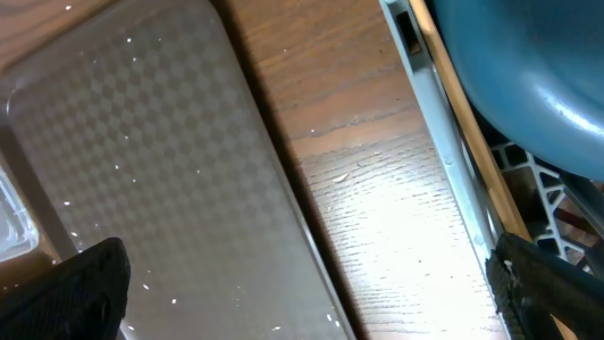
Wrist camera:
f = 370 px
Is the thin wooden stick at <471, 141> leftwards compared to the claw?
no
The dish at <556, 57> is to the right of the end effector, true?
yes
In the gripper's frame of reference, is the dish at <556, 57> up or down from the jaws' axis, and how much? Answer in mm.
It's 40 mm up.
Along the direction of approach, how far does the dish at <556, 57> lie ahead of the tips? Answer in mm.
Approximately 64 mm.
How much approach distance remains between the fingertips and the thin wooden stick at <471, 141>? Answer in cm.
The thin wooden stick at <471, 141>: 9.0 cm.
